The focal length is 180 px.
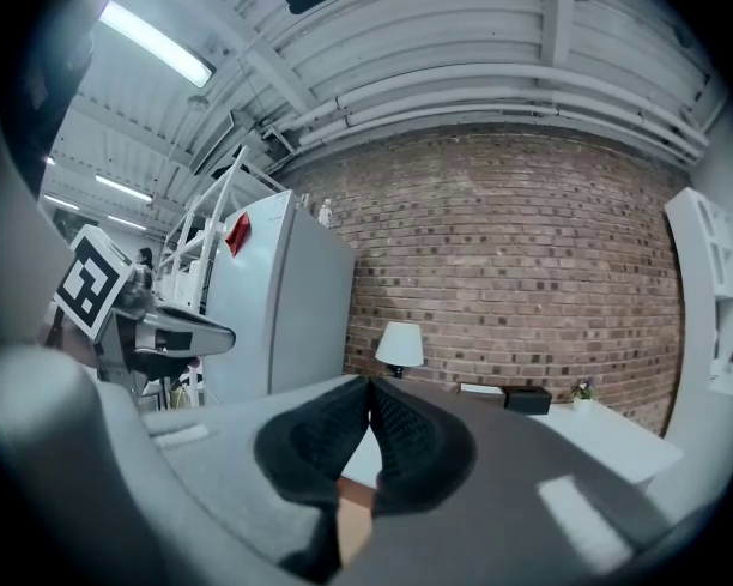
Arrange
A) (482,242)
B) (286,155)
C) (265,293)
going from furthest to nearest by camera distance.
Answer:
(286,155)
(482,242)
(265,293)

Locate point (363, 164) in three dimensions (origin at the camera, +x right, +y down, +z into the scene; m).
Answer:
(-0.027, -1.002, 1.250)

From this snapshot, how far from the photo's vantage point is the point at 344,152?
1.374 m

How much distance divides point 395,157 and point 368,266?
85.5 cm

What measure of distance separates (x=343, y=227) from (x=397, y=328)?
0.816 m

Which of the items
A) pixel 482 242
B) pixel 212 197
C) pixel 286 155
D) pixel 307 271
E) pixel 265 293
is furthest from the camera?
pixel 286 155

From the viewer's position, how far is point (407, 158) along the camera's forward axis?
109.5 cm

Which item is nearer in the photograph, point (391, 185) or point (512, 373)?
point (512, 373)

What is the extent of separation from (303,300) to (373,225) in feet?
2.264

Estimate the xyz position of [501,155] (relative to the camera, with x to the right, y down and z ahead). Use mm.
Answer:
(858, -879, 828)

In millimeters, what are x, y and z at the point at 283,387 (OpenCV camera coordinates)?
(-303, 344, 592)

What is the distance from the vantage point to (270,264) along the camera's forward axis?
538 millimetres

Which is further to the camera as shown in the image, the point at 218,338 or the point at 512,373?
the point at 512,373

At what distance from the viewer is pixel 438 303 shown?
2.921 ft

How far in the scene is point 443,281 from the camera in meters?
0.897

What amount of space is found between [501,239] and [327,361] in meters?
1.083

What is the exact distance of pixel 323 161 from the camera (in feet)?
4.812

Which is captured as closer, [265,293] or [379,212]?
[265,293]

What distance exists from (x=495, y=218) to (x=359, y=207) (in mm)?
848

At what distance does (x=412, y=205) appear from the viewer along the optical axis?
1.028 meters

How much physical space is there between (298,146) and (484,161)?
1.587m

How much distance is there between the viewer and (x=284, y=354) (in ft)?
1.969

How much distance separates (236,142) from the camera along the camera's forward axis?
1.257m
